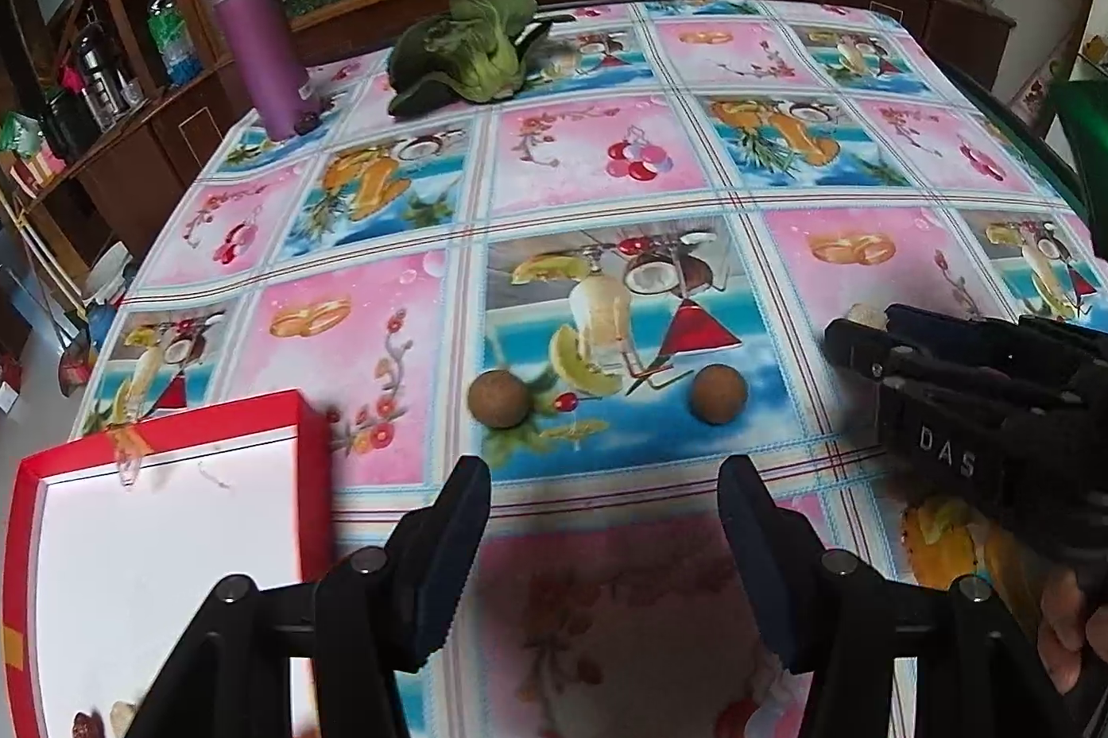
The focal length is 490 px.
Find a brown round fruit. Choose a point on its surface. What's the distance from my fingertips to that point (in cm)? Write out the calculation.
Where the fingertips would meet: pixel (600, 471), depth ≈ 13.1 cm
Brown round fruit: pixel (718, 388), depth ≈ 16.9 cm
Forward = object depth − fingertip depth = 16.9 − 13.1 = 3.8 cm
Right of the fingertips ≈ 4.2 cm
Down from the fingertips ≈ -1.9 cm
Distance = √(forward² + right² + down²) = √(3.8² + 4.2² + (-1.9)²) = 6.0 cm
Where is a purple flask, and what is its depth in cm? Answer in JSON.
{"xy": [264, 19], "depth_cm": 27.8}
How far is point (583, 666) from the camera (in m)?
0.131
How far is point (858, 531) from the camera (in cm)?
14.9
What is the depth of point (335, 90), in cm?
41.5
